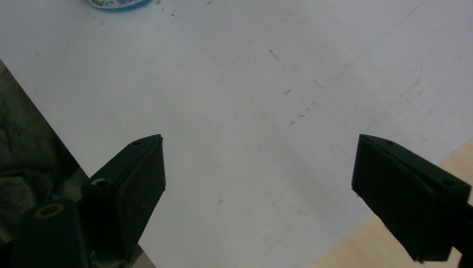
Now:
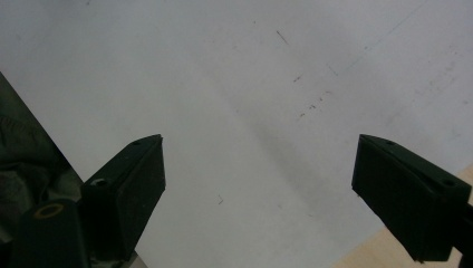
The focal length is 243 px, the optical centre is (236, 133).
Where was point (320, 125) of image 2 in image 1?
[308, 132]
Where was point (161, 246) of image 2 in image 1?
[165, 242]
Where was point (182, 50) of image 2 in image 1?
[186, 66]
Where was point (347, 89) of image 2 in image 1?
[331, 101]
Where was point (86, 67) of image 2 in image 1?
[98, 80]
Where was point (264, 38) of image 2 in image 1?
[259, 56]
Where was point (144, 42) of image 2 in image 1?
[152, 58]
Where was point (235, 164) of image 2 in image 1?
[234, 167]
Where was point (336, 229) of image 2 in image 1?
[323, 224]
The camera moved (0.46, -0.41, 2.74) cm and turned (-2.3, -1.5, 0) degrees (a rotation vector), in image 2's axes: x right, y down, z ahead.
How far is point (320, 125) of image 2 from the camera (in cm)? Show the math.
Match in image 1: (308, 132)
Lens distortion: small
With the camera's turn undone = (308, 132) rotated by (2.3, 1.5, 0) degrees = (315, 122)
Shift in x = 315 − 320 = -5 px, too small to triangulate
Estimated depth ≈ 21.0 cm
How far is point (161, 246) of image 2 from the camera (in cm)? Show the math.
Match in image 1: (165, 242)
Lens distortion: small
With the camera's turn undone = (165, 242) rotated by (2.3, 1.5, 0) degrees = (173, 230)
Shift in y = 230 − 246 = -16 px
Pixels from centre = 230 − 133 = 97 px
Depth = (focal length × move down − pixels from centre × move ahead) / shift = (243 × (-0.41) − 97 × 2.74) / (-16) = (-99.63 − 265.78) / (-16) = -365.41 / (-16) = 22.8 cm
